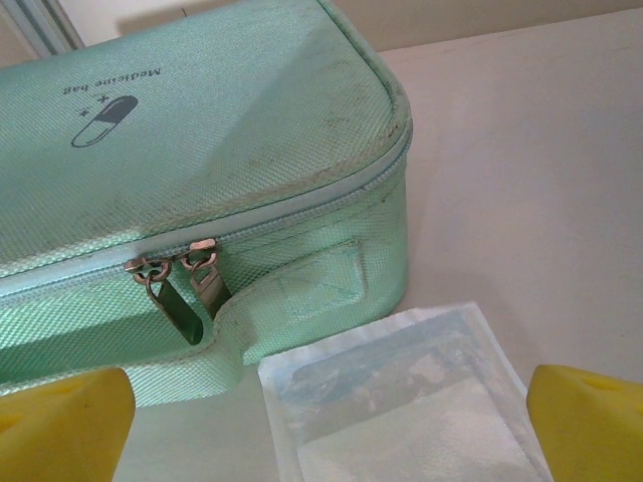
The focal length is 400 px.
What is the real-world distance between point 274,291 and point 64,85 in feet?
0.572

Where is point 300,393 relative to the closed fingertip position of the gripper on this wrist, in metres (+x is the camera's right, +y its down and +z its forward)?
(-0.010, 0.027, 0.066)

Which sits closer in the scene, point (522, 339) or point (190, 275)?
point (190, 275)

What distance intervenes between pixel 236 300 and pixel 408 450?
8.0cm

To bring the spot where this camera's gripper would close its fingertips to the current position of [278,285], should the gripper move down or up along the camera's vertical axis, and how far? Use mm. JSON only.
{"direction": "up", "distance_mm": 19}

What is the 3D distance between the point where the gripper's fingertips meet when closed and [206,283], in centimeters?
5.1

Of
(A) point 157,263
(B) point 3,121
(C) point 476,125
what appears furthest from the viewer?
(C) point 476,125

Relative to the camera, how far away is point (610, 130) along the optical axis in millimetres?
239

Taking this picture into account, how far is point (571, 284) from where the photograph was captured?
174 mm

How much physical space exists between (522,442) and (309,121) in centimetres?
13.2

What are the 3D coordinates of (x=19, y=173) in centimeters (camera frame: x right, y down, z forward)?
(-12.2, -2.7, 15.8)

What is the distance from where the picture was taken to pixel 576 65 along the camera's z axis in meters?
0.297

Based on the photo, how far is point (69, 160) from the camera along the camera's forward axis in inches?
6.24

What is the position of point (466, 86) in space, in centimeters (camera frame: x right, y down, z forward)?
(11.3, -12.0, 30.6)

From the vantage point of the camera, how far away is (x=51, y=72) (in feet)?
0.735

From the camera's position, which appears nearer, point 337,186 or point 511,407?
point 337,186

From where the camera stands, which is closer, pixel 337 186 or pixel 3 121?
pixel 337 186

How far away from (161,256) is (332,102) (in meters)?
0.078

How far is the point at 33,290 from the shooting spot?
0.114 m

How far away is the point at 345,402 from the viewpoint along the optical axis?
6.08 inches

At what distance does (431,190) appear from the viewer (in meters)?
0.233

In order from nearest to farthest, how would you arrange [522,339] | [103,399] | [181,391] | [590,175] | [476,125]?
[103,399], [181,391], [522,339], [590,175], [476,125]

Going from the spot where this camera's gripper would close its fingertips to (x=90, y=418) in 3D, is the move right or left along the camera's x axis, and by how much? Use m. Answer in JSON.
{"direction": "left", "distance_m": 0.049}

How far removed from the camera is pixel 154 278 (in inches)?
4.48

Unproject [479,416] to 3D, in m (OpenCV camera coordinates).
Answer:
(0.057, 0.063, 0.141)

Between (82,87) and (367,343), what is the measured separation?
0.637 feet

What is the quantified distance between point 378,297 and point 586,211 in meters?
0.123
